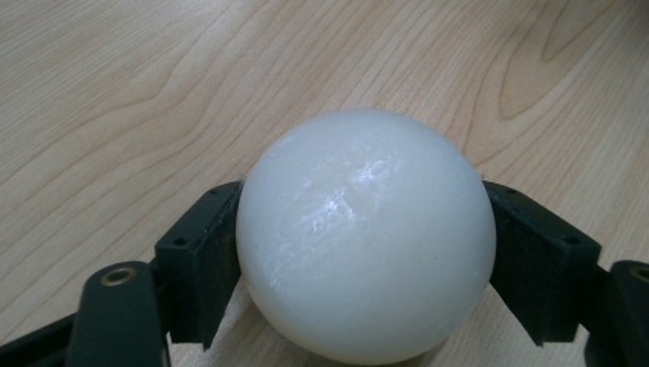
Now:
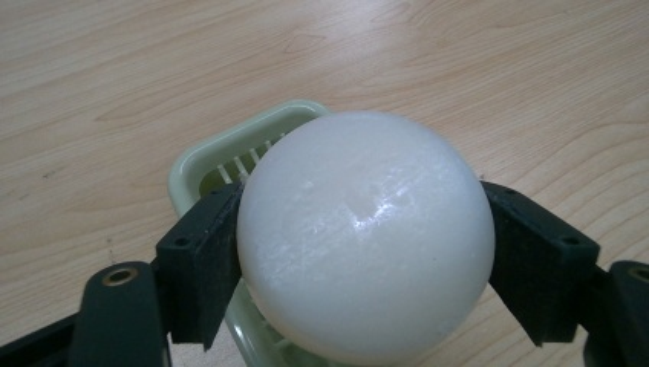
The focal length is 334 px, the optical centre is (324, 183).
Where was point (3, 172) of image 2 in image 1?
out of view
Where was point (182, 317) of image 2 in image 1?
on the gripper
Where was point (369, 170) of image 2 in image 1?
moved
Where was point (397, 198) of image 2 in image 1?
moved
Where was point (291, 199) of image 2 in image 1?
moved
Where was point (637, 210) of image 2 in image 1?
[98, 252]
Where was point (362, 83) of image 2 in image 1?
out of view
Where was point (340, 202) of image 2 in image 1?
moved
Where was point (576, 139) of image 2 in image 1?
[40, 157]
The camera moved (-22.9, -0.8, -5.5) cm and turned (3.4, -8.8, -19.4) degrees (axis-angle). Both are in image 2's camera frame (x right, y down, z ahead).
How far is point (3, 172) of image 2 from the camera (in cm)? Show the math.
In image 1: out of view, so can't triangulate
Depth ≈ 18.5 cm
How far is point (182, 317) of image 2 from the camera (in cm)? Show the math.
In image 1: it moves with the camera, so can't triangulate
Depth ≈ 6.8 cm
